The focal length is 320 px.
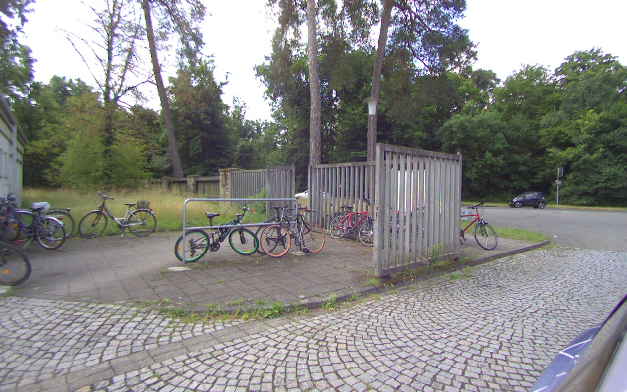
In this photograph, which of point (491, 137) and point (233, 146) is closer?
point (491, 137)

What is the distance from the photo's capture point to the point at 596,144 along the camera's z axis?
35.7 m

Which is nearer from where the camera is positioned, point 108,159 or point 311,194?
point 311,194

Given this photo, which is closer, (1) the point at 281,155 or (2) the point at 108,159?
(2) the point at 108,159

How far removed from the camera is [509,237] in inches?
428

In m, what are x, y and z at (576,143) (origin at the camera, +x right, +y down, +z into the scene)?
(32.56, -5.70, 39.44)

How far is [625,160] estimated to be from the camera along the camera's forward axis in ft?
114

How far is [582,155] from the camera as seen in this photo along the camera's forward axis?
3614 cm

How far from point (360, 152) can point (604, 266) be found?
30063mm

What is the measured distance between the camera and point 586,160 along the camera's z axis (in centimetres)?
3520

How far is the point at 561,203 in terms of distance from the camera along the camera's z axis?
33.7 m

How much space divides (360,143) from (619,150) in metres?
28.0

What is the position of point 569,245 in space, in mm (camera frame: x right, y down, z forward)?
(8048, 1582, 10015)

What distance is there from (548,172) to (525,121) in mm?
7074

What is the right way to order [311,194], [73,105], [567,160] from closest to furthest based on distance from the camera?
1. [311,194]
2. [73,105]
3. [567,160]

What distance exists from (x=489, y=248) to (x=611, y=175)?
36651mm

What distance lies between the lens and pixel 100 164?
22.4 meters

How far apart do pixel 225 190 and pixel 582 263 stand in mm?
13638

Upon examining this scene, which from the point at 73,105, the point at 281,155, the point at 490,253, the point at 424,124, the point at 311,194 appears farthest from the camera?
the point at 281,155

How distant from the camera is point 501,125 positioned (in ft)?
140

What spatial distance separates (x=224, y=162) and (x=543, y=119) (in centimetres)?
4408

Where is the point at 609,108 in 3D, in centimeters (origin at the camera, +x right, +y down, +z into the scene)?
(3298, -881, 3556)

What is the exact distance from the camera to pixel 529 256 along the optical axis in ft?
26.3
